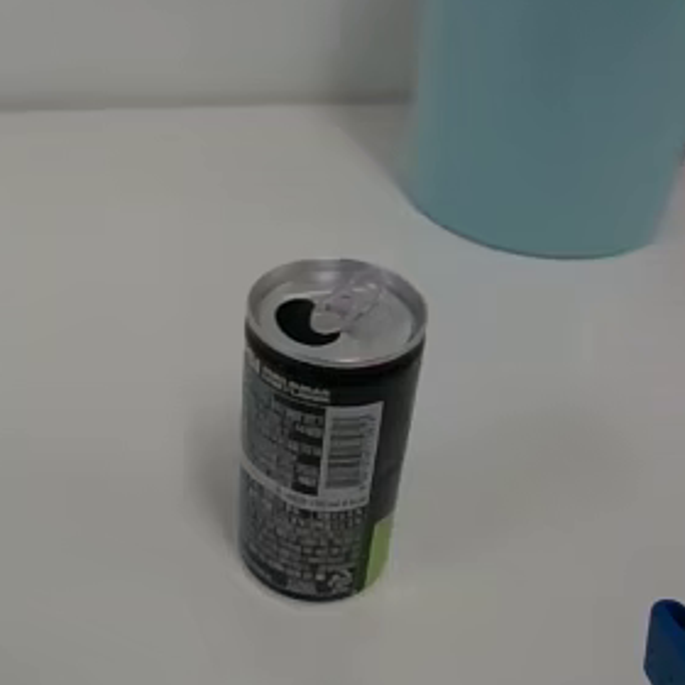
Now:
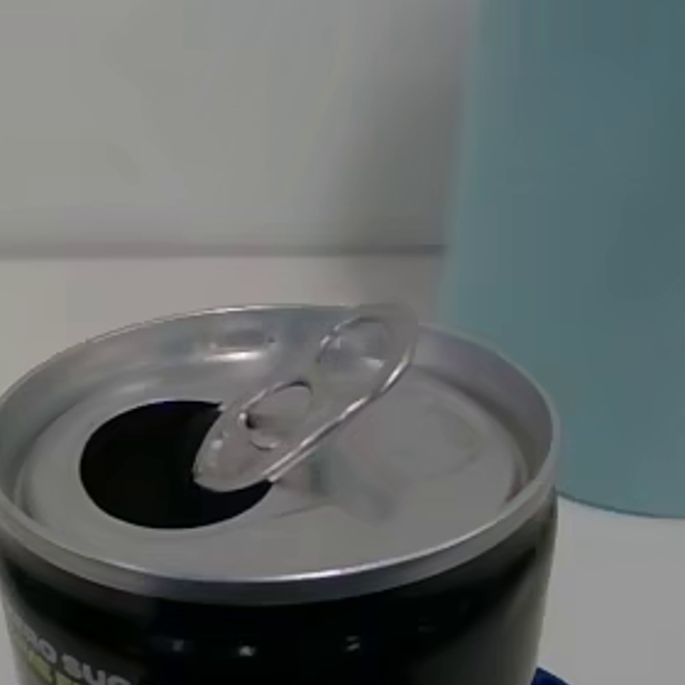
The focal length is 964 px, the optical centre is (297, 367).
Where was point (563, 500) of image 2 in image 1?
[493, 252]
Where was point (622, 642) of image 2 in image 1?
[527, 322]
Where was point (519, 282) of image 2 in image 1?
[465, 105]
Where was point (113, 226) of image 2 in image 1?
[162, 80]
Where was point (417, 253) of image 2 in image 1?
[388, 99]
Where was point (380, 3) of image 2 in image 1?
out of view
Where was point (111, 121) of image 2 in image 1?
out of view
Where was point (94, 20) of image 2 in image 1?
out of view
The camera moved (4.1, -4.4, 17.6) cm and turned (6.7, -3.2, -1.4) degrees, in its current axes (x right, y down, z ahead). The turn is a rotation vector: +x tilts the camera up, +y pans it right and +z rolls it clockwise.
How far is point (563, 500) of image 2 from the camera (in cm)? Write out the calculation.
Match in image 1: (493, 252)
Lens distortion: small
Corrected for the turn = (493, 252) rotated by (-6.7, 3.2, 1.4) degrees = (550, 370)
Parallax in y = 370 - 500 = -130 px
Pixels from centre = 370 - 367 = 3 px
Depth = (focal length × move down - pixels from centre × move ahead) / parallax = (964 × (-4.4) - 3 × 17.6) / (-130) = (-4241.6 - 52.8) / (-130) = -4294.4 / (-130) = 33.0 cm
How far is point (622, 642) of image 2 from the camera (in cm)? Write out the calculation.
Match in image 1: (527, 322)
Lens distortion: small
Corrected for the turn = (527, 322) rotated by (-6.7, 3.2, 1.4) degrees = (585, 441)
Parallax in y = 441 - 642 = -201 px
Pixels from centre = 441 - 367 = 74 px
Depth = (focal length × move down - pixels from centre × move ahead) / parallax = (964 × (-4.4) - 74 × 17.6) / (-201) = (-4241.6 - 1302.4) / (-201) = -5544 / (-201) = 27.6 cm
